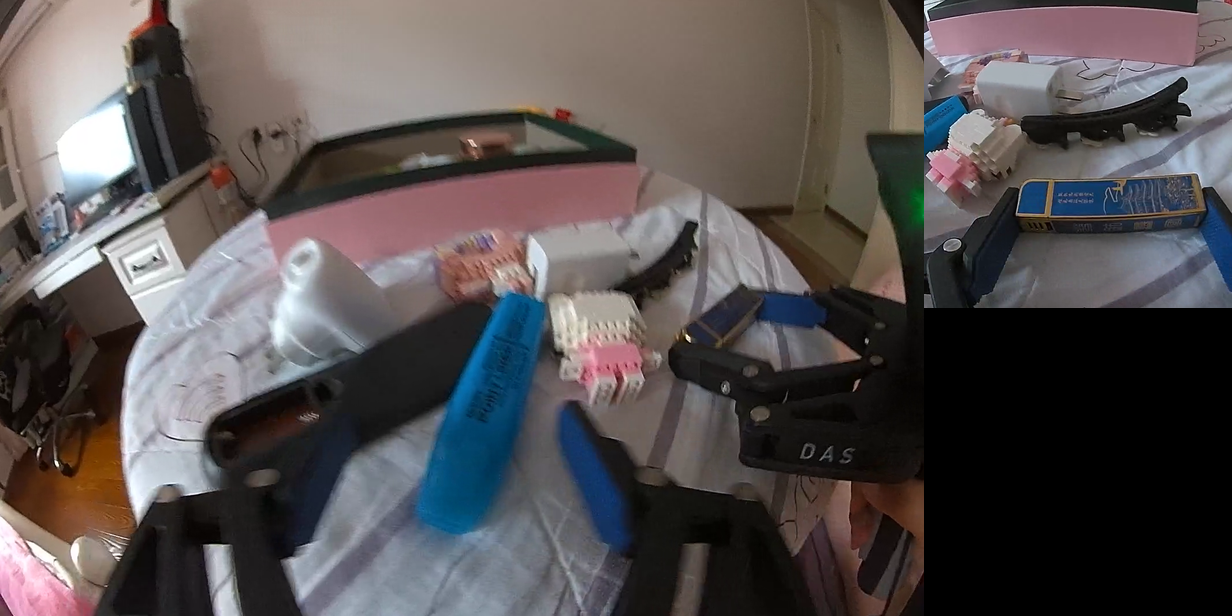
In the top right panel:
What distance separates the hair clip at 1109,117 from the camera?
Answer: Approx. 13.5 centimetres.
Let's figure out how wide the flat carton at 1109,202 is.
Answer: Approx. 2.2 centimetres.
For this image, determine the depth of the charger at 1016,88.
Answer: Approx. 13.4 centimetres.
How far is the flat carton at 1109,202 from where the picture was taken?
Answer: Approx. 10.0 centimetres.
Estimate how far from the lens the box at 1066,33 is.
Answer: Approx. 20.7 centimetres.
